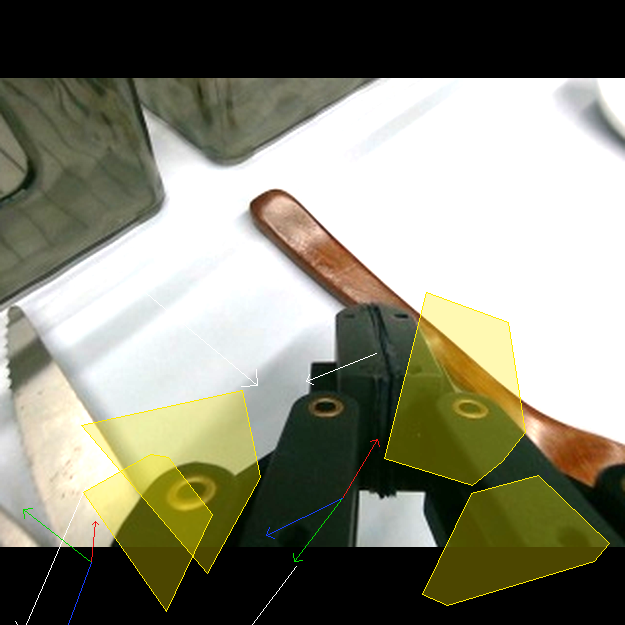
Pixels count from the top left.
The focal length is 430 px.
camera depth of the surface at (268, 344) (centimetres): 13.0
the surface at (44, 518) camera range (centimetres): 10.4
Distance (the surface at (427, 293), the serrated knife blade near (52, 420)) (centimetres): 11.5
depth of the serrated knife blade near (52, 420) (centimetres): 11.1
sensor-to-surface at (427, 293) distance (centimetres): 14.3
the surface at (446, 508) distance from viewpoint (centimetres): 6.6
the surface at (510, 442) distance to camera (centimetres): 5.9
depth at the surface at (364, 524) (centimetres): 10.7
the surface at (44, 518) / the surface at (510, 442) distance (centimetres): 10.7
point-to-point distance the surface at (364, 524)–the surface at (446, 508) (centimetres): 4.8
